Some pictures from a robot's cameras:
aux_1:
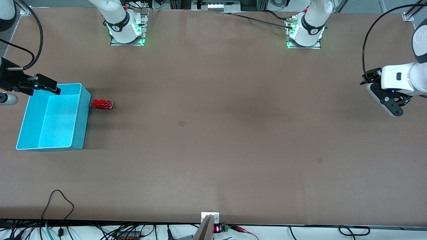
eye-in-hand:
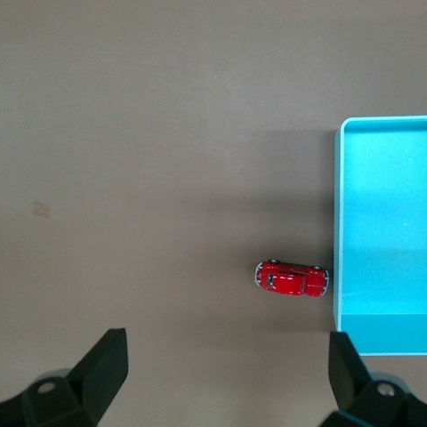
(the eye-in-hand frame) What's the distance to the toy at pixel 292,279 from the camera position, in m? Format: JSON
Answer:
{"answer_m": 0.517}
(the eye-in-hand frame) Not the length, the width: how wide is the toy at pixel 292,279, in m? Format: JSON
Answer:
{"answer_m": 0.046}
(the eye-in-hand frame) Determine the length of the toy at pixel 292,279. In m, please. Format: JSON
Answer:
{"answer_m": 0.114}
